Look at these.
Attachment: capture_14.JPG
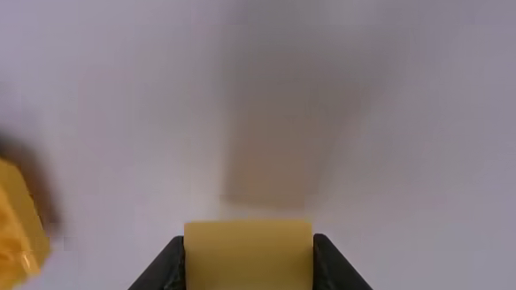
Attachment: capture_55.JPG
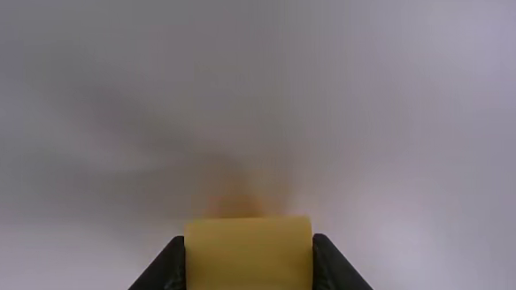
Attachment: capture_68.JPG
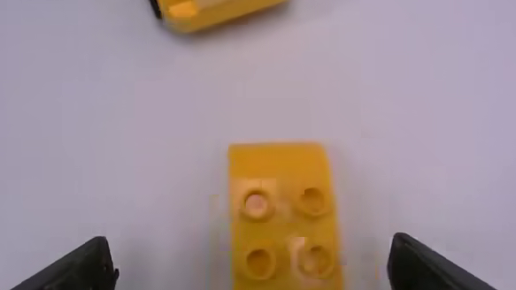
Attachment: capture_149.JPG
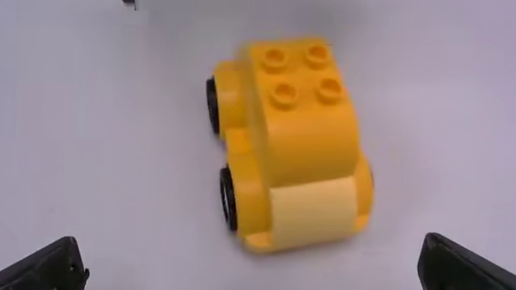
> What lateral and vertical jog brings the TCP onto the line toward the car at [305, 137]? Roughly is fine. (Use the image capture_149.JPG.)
right: 19 millimeters, then up: 16 millimeters
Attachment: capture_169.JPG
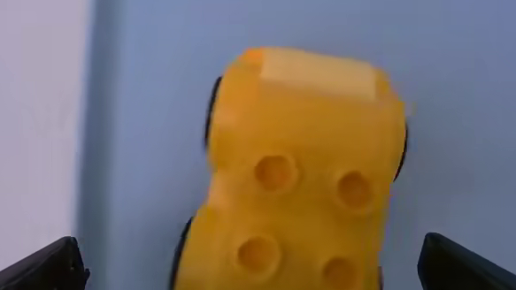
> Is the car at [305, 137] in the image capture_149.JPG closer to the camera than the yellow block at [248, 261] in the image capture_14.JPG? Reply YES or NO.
NO
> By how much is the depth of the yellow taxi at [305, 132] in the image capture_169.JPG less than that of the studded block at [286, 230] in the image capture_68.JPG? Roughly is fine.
21 millimeters
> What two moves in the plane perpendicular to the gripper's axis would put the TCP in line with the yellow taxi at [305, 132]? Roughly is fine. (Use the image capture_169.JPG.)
right: 11 millimeters, then up: 39 millimeters
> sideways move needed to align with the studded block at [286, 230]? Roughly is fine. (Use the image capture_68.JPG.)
right: 10 millimeters
